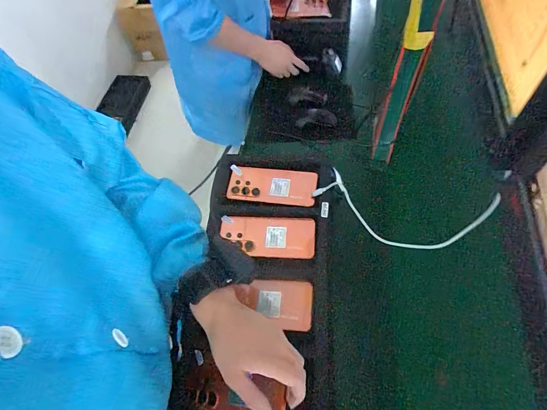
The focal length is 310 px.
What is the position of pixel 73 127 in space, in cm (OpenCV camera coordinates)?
(-19.4, -7.5, 31.3)

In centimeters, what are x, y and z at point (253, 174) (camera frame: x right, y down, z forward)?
(-3.9, -5.8, 61.0)

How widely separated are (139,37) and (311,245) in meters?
1.981

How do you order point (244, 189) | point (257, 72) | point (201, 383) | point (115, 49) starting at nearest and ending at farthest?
point (201, 383) < point (244, 189) < point (257, 72) < point (115, 49)

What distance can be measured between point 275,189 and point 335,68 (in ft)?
1.693

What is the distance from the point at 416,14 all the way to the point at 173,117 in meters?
2.022

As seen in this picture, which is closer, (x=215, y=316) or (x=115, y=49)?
(x=215, y=316)

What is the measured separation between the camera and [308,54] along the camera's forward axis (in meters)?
0.911

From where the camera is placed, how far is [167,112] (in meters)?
2.232

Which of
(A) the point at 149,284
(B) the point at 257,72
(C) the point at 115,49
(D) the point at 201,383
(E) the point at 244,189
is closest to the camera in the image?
(A) the point at 149,284

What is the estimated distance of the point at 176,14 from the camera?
680 mm

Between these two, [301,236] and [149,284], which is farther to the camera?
[301,236]

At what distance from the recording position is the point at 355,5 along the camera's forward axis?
3.711ft

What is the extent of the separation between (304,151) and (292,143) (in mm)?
41

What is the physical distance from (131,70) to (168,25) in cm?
163.1

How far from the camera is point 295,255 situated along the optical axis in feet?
1.731

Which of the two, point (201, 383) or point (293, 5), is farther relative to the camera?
point (293, 5)

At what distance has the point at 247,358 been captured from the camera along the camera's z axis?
1.123ft

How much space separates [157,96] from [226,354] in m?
2.173

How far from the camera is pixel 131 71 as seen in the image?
211.7cm

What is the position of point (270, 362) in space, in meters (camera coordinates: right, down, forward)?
(-0.003, 0.177, 0.340)

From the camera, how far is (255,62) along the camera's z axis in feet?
2.720

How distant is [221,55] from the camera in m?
0.790
